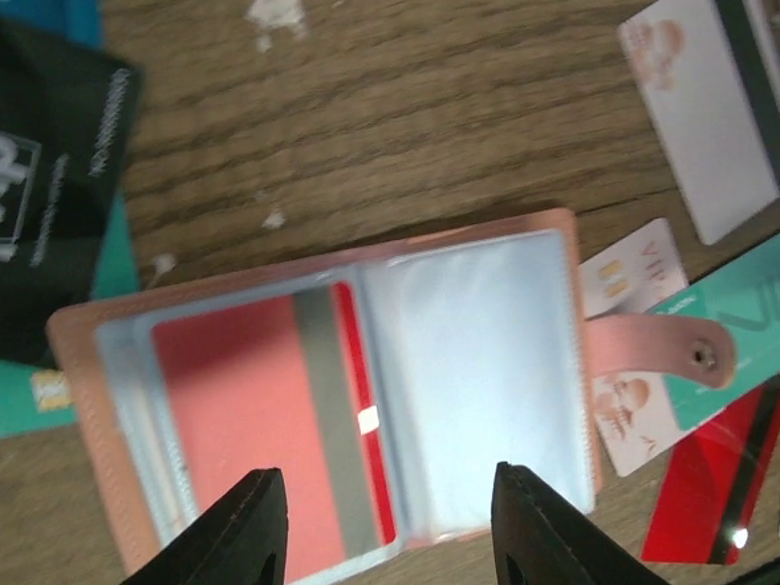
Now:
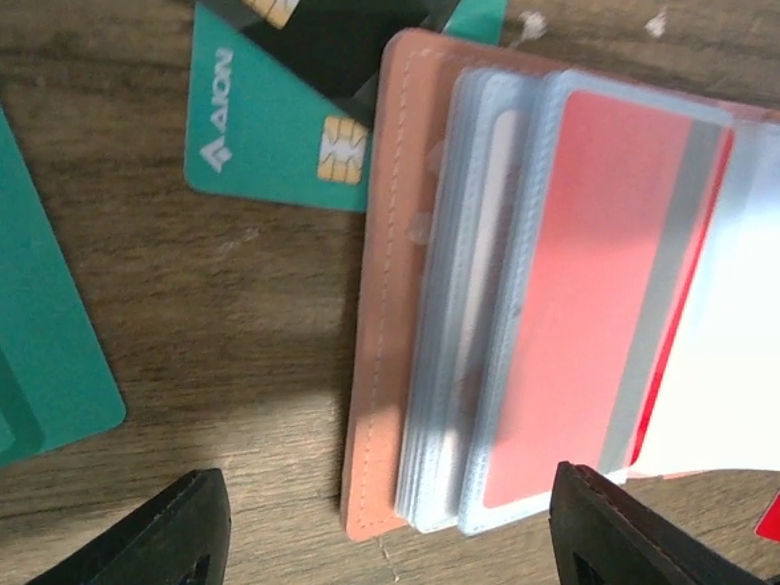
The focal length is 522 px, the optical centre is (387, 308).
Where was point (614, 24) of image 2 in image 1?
[234, 234]
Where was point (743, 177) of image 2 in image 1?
[385, 304]
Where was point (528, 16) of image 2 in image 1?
[157, 259]
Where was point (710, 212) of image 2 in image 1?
[357, 337]
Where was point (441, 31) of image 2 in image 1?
[87, 299]
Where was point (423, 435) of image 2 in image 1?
hidden
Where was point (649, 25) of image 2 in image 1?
[266, 223]
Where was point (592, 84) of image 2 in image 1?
[172, 313]
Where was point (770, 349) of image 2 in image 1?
[492, 420]
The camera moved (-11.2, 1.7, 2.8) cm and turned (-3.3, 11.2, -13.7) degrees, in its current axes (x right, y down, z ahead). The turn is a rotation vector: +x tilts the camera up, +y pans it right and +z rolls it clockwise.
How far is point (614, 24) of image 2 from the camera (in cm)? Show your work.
Same point in image 1: (234, 234)
Lens distortion: small
Corrected for the turn = (234, 234) rotated by (3.3, -11.2, 13.7) degrees = (142, 146)
Shift in x = 142 − 614 = -472 px
Pixels from centre = 142 − 387 = -245 px
Depth = (focal length × move right − pixels from centre × move ahead) / shift = (522 × (-11.2) − (-245) × 2.8) / (-472) = (-5846.4 − (-686)) / (-472) = -5160.4 / (-472) = 10.9 cm
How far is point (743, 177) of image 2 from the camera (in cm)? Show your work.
Same point in image 1: (385, 304)
Lens distortion: small
Corrected for the turn = (385, 304) rotated by (3.3, -11.2, 13.7) degrees = (287, 261)
Shift in x = 287 − 743 = -456 px
Pixels from centre = 287 − 387 = -100 px
Depth = (focal length × move right − pixels from centre × move ahead) / shift = (522 × (-11.2) − (-100) × 2.8) / (-456) = (-5846.4 − (-280)) / (-456) = -5566.4 / (-456) = 12.2 cm
